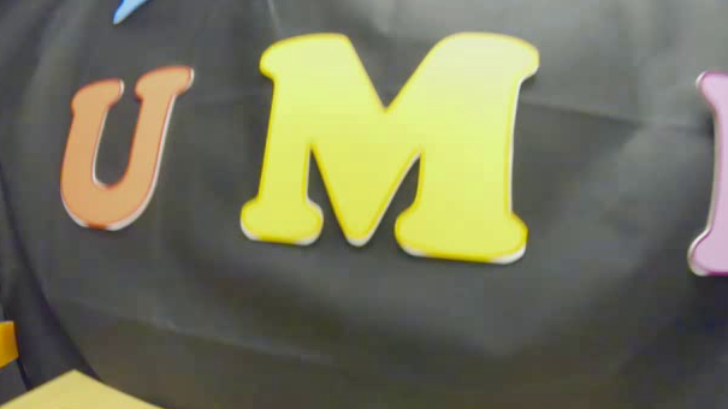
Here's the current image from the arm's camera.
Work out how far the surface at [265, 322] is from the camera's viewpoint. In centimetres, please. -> 45.7 centimetres.
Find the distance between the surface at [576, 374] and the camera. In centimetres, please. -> 36.7 centimetres.
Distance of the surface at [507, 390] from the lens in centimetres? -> 38.7 centimetres.
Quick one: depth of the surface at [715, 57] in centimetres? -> 33.2 centimetres.
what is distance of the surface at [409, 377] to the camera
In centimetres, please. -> 41.4 centimetres.
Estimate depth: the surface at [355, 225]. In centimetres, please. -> 43.6 centimetres.
